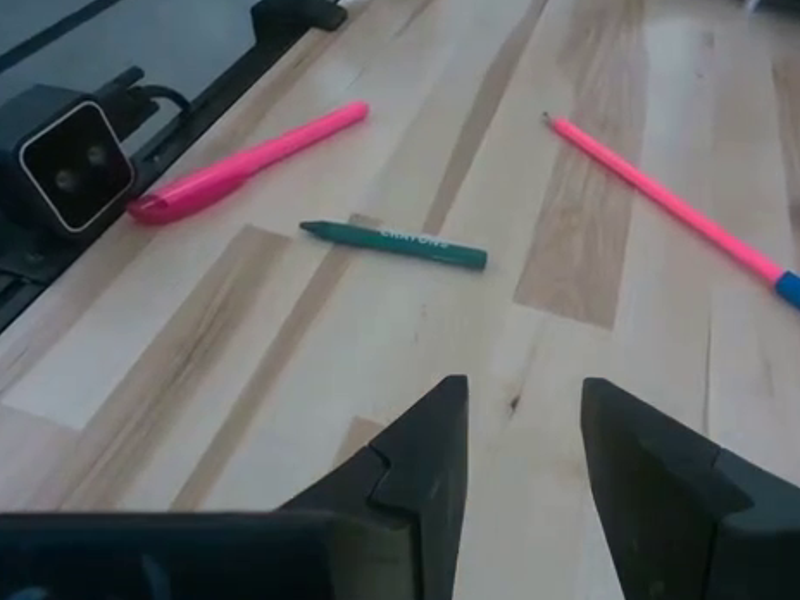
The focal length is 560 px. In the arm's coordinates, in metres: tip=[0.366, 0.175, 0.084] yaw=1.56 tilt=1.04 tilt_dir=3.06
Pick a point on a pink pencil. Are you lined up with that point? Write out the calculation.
Pink pencil: at (788, 283)
Spot straight below the gripper: (467, 544)
Gap right in the image: about 0.155 m
Gap up in the image: about 0.124 m
Image right, in the arm's axes = (cos(yaw), sin(yaw)) = (cos(1.56), sin(1.56)) = (0.011, 1.000)
Image up, in the arm's axes = (-sin(yaw), cos(yaw)) = (-1.000, 0.011)
Move = gap right * image right + gap up * image up = 0.155 * (0.011, 1.000) + 0.124 * (-1.000, 0.011) = (-0.122, 0.156) m
Target = tip + move = (0.366, 0.175) + (-0.122, 0.156) = (0.244, 0.331) m
Length of the move = sqrt((-0.122)^2 + 0.156^2) = 0.198 m
Lined up (within 0.02 m)? 0.198 >= 0.02, so no
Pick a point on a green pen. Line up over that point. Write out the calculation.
Green pen: at (412, 245)
Spot straight below the gripper: (467, 544)
Gap right in the image: about -0.027 m
Gap up in the image: about 0.131 m
Image right, in the arm's axes = (cos(yaw), sin(yaw)) = (cos(1.56), sin(1.56)) = (0.011, 1.000)
Image up, in the arm's axes = (-sin(yaw), cos(yaw)) = (-1.000, 0.011)
Move = gap right * image right + gap up * image up = -0.027 * (0.011, 1.000) + 0.131 * (-1.000, 0.011) = (-0.131, -0.026) m
Target = tip + move = (0.366, 0.175) + (-0.131, -0.026) = (0.235, 0.149) m
Length of the move = sqrt((-0.131)^2 + (-0.026)^2) = 0.134 m
Lined up before the move (within 0.02 m)? 0.134 >= 0.02, so no
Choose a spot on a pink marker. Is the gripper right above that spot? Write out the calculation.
Pink marker: at (193, 192)
Spot straight below the gripper: (467, 544)
Gap right in the image: about -0.132 m
Gap up in the image: about 0.150 m
Image right, in the arm's axes = (cos(yaw), sin(yaw)) = (cos(1.56), sin(1.56)) = (0.011, 1.000)
Image up, in the arm's axes = (-sin(yaw), cos(yaw)) = (-1.000, 0.011)
Move = gap right * image right + gap up * image up = -0.132 * (0.011, 1.000) + 0.150 * (-1.000, 0.011) = (-0.151, -0.130) m
Target = tip + move = (0.366, 0.175) + (-0.151, -0.130) = (0.215, 0.045) m
Length of the move = sqrt((-0.151)^2 + (-0.130)^2) = 0.199 m
Lined up (within 0.02 m)? 0.199 >= 0.02, so no
